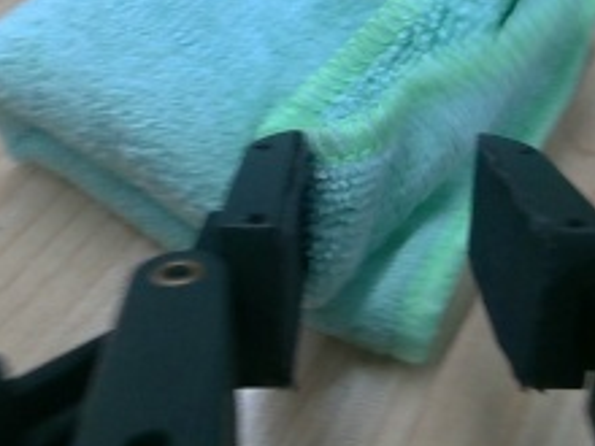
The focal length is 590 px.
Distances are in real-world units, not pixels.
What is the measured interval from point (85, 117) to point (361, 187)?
5.9cm

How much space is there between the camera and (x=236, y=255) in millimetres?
76

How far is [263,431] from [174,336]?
0.181 feet

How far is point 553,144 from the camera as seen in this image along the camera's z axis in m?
0.146

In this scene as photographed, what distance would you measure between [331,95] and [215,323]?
55mm

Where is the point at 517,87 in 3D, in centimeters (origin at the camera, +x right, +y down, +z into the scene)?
(5.0, -3.1, 12.8)

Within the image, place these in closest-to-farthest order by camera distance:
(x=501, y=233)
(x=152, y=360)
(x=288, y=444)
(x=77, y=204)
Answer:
(x=152, y=360)
(x=501, y=233)
(x=288, y=444)
(x=77, y=204)

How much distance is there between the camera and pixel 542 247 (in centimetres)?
7.2

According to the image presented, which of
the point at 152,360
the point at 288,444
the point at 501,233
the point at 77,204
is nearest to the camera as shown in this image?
the point at 152,360

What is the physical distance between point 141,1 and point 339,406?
96mm

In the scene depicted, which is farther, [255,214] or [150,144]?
[150,144]

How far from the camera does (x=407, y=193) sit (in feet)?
0.349

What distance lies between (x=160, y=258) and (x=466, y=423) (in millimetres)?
69

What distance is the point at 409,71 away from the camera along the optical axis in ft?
0.374

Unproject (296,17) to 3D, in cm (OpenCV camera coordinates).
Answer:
(0.0, -4.9, 13.7)

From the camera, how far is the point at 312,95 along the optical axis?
0.351ft

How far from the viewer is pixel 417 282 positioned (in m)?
0.106

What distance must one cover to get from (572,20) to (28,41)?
12.5cm

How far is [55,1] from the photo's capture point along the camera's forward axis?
128 mm

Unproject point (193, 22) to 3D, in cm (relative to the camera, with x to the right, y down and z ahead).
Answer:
(-2.3, -4.5, 13.1)

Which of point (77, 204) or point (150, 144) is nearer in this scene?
point (150, 144)

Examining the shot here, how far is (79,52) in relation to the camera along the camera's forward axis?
12.3cm

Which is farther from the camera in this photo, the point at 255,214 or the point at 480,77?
the point at 480,77
